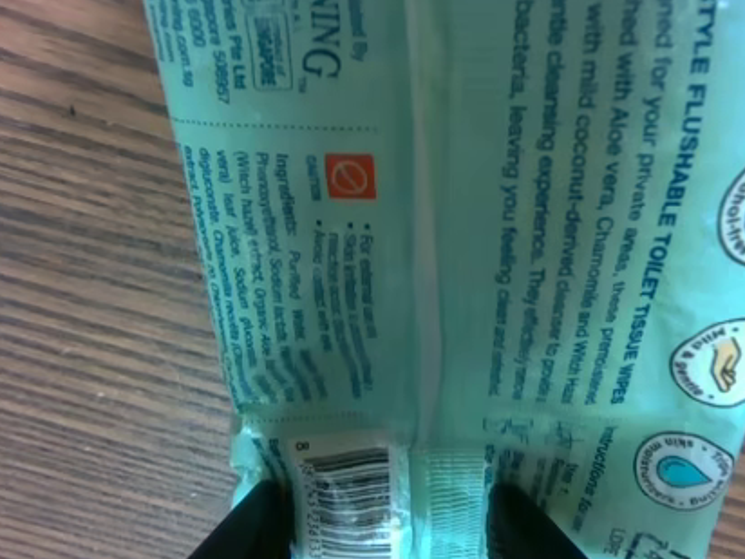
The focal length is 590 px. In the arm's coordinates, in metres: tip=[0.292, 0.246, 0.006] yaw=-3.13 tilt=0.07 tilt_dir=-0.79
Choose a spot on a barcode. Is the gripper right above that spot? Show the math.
Barcode: at (348, 478)
Spot straight below the gripper: (403, 513)
Offset right in the picture: about -0.008 m
Offset up in the picture: about 0.009 m
Picture right, in the arm's axes = (cos(yaw), sin(yaw)) = (cos(-3.13), sin(-3.13)) = (-1.000, -0.012)
Picture up, in the arm's axes = (-sin(yaw), cos(yaw)) = (0.012, -1.000)
Move = offset right * picture right + offset up * picture up = -0.008 * (-1.000, -0.012) + 0.009 * (0.012, -1.000) = (0.008, -0.009) m
Target = tip + move = (0.292, 0.246) + (0.008, -0.009) = (0.300, 0.237) m
Distance to move = sqrt(0.008^2 + (-0.009)^2) = 0.012 m
Lined up (within 0.02 m)? 0.012 < 0.02, so yes
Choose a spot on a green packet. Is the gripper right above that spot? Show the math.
Green packet: at (501, 156)
Spot straight below the gripper: (403, 513)
Offset right in the picture: about 0.011 m
Offset up in the picture: about 0.058 m
Picture right, in the arm's axes = (cos(yaw), sin(yaw)) = (cos(-3.13), sin(-3.13)) = (-1.000, -0.012)
Picture up, in the arm's axes = (-sin(yaw), cos(yaw)) = (0.012, -1.000)
Move = offset right * picture right + offset up * picture up = 0.011 * (-1.000, -0.012) + 0.058 * (0.012, -1.000) = (-0.010, -0.058) m
Target = tip + move = (0.292, 0.246) + (-0.010, -0.058) = (0.282, 0.188) m
Distance to move = sqrt((-0.010)^2 + (-0.058)^2) = 0.059 m
Lined up (within 0.02 m)? 0.059 >= 0.02, so no
